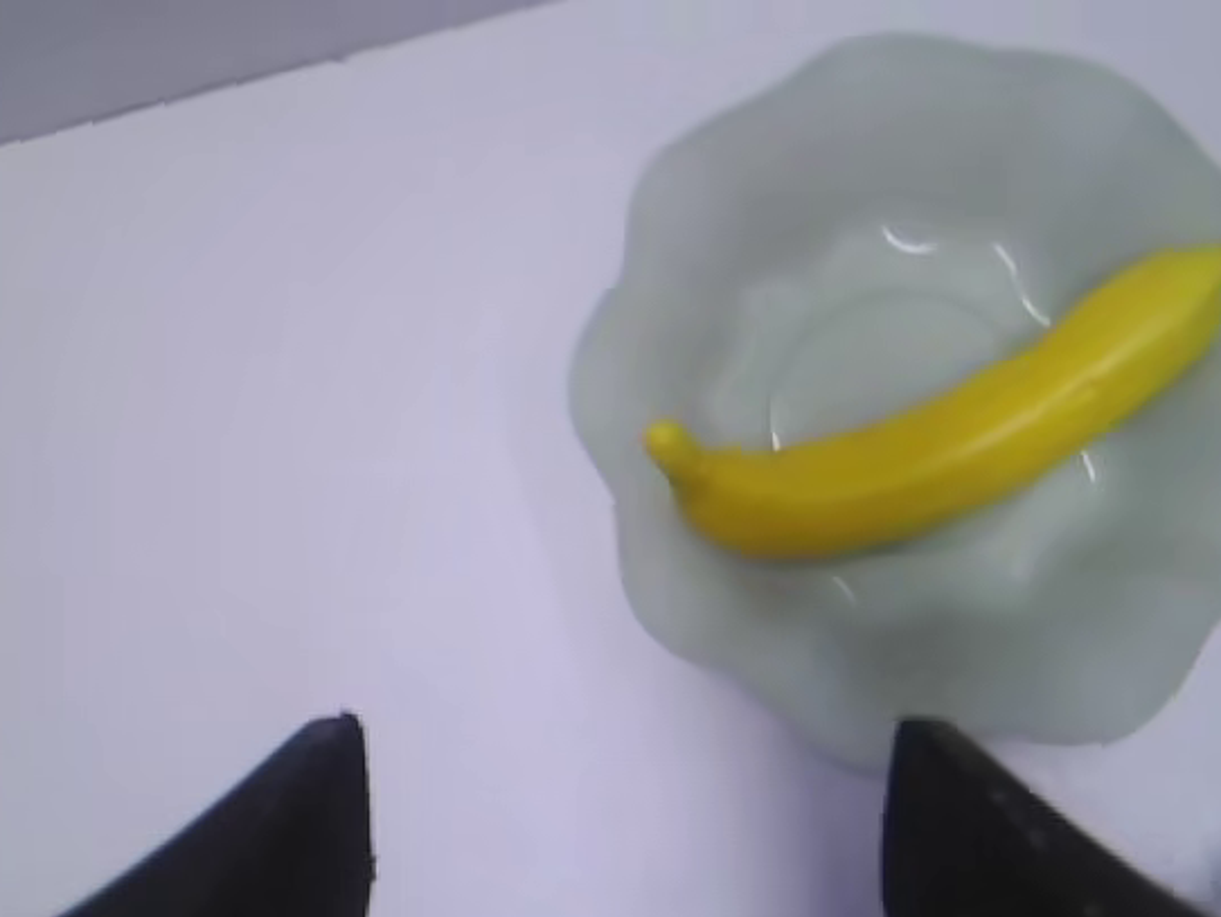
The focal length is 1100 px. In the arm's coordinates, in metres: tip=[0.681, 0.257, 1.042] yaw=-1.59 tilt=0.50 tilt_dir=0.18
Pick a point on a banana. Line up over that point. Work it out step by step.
Banana: at (870, 485)
Going straight down, the gripper lands at: (691, 695)
Offset right in the picture ≈ 0.056 m
Offset up in the picture ≈ 0.066 m
Picture right, in the arm's axes = (cos(yaw), sin(yaw)) = (cos(-1.59), sin(-1.59)) = (-0.019, -1.000)
Picture up, in the arm's axes = (-sin(yaw), cos(yaw)) = (1.000, -0.019)
Move = offset right × picture right + offset up × picture up = 0.056 × (-0.019, -1.000) + 0.066 × (1.000, -0.019) = (0.065, -0.057) m
New position = tip + move = (0.681, 0.257) + (0.065, -0.057) = (0.746, 0.200) m
Distance to move = √(0.065² + (-0.057)²) = 0.086 m
Lined up before moving (within 0.02 m)? 0.086 ≥ 0.02, so no
